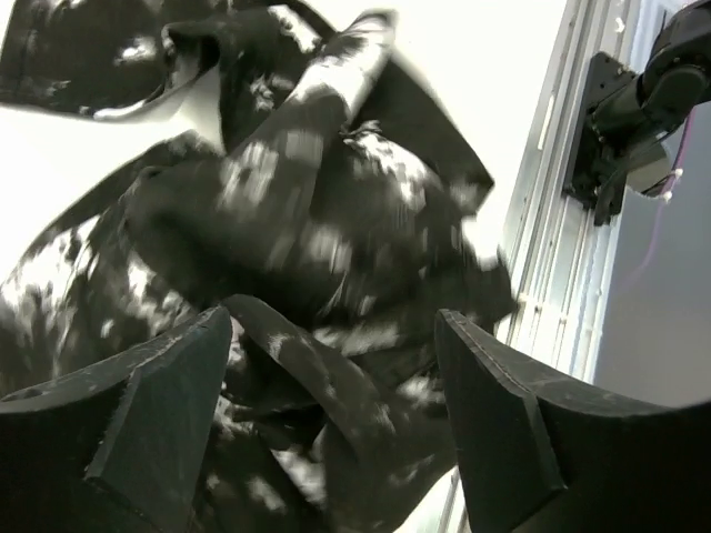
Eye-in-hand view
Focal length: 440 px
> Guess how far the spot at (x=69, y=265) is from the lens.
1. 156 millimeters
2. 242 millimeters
2. 242 millimeters
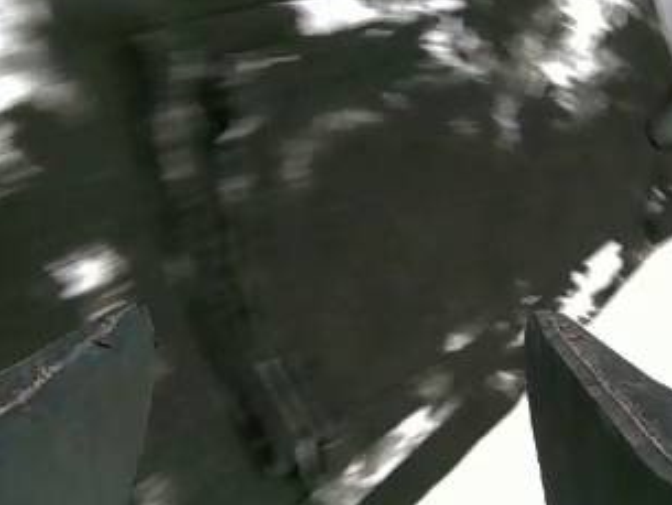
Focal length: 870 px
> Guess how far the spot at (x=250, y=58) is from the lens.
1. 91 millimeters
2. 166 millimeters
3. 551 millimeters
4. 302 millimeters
4. 302 millimeters
